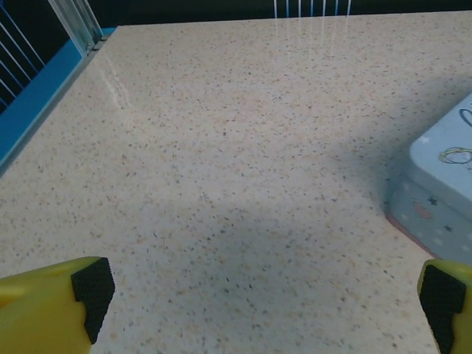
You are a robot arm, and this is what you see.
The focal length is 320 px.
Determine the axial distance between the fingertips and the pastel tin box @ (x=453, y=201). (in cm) 8.2
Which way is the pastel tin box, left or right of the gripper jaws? right
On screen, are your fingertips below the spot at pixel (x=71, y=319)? no
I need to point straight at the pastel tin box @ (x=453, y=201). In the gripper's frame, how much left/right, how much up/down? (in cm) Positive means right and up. 10.8, -2.9
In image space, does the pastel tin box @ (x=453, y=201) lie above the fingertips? yes
